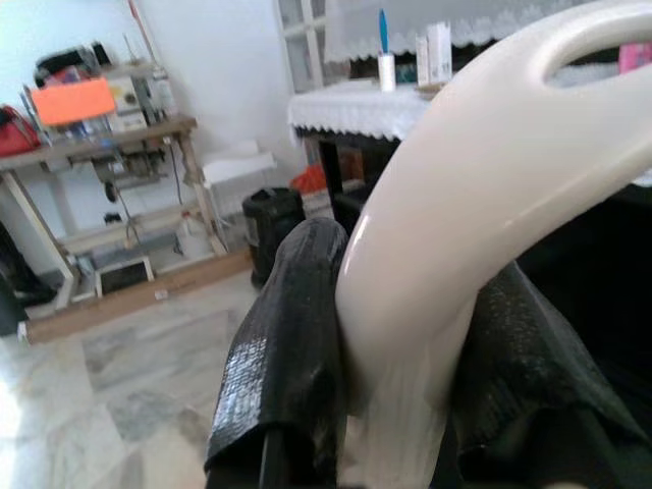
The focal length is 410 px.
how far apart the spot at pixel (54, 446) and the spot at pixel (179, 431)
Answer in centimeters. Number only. 34
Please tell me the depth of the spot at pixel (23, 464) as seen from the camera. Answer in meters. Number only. 1.06
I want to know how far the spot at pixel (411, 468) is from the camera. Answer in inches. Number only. 3
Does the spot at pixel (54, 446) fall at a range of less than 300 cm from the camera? Yep.
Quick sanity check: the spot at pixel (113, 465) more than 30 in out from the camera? Yep.
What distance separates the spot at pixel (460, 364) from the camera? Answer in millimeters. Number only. 69
